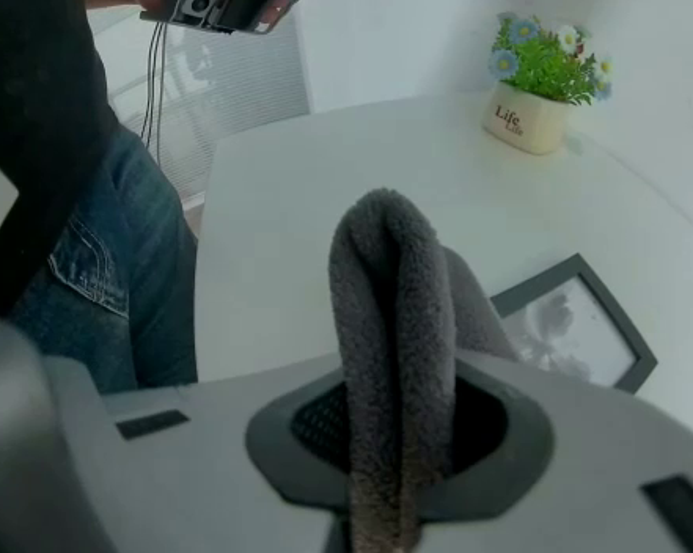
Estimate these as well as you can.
Query: Let me check the distance from the spot at pixel x=280, y=162 to the small potted plant located at x=544, y=90. In cm, please.
Result: 35.4 cm.
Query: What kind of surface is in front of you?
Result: A white tabletop
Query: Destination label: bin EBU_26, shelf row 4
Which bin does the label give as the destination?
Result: EBU_26
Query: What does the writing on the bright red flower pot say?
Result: The pot is cream-colored, not red, and it says "Life".
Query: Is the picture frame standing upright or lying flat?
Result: Lying flat
